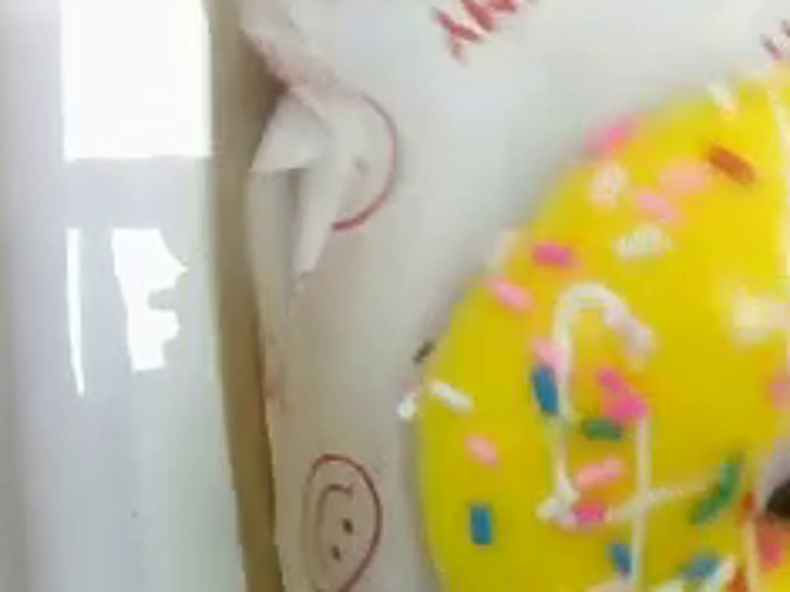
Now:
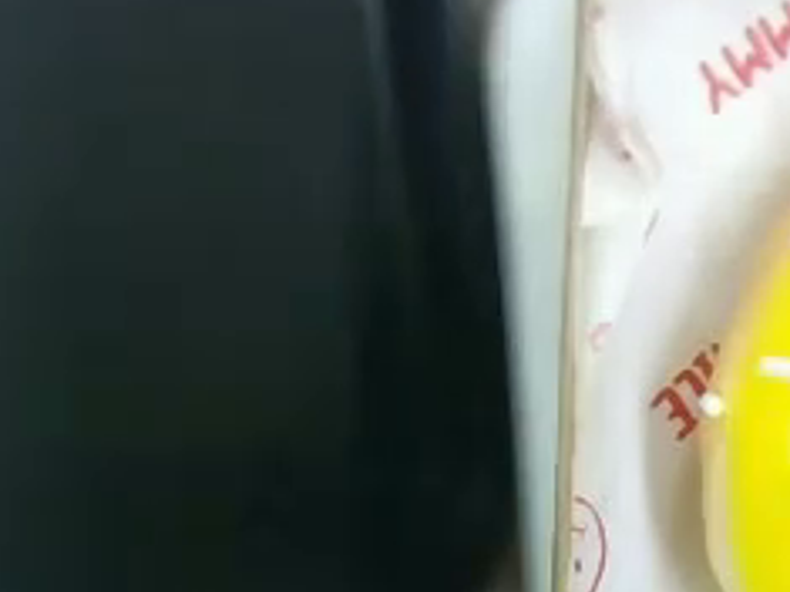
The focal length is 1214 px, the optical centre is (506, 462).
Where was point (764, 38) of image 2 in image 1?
moved
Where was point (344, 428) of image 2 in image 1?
out of view
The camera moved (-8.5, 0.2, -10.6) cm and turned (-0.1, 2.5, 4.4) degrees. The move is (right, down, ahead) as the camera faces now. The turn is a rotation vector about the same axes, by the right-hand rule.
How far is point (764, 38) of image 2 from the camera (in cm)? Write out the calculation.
In image 1: it moved, so can't triangulate
Estimated depth ≈ 13.8 cm
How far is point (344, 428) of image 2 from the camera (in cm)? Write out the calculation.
In image 1: out of view, so can't triangulate
Estimated depth ≈ 23.4 cm
